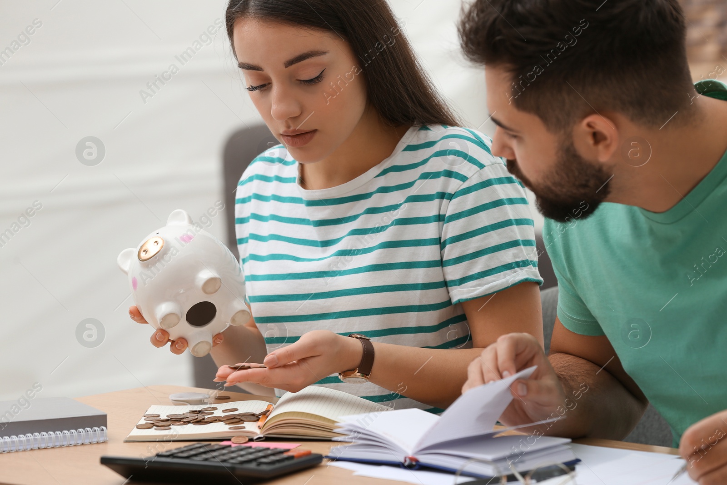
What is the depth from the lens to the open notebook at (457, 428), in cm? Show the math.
Edge pixels: (329, 454), (576, 460)
Real size across the view ≈ 21.0 cm
Apparent size = sqrt((576 - 329)^2 + (460 - 454)^2) = 247 px
Focal length ≈ 2020 px
Distance = focal length * real size / apparent size = 2020 * 21.0 / 247 = 171.7 cm
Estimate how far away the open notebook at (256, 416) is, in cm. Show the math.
Edge pixels: (147, 411), (389, 409)
Real size across the view ≈ 21.7 cm
Apparent size = sqrt((389 - 147)^2 + (411 - 409)^2) = 242 px
Distance = focal length * real size / apparent size = 2020 * 21.7 / 242 = 181.1 cm
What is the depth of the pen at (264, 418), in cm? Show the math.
Edge pixels: (271, 404), (258, 428)
Real size across the view ≈ 2.5 cm
Apparent size = sqrt((271 - 258)^2 + (428 - 404)^2) = 27 px
Distance = focal length * real size / apparent size = 2020 * 2.5 / 27 = 187.0 cm
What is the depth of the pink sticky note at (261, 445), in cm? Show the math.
Edge pixels: (220, 442), (300, 446)
Real size across the view ≈ 7.0 cm
Apparent size = sqrt((300 - 220)^2 + (446 - 442)^2) = 80 px
Distance = focal length * real size / apparent size = 2020 * 7.0 / 80 = 176.8 cm
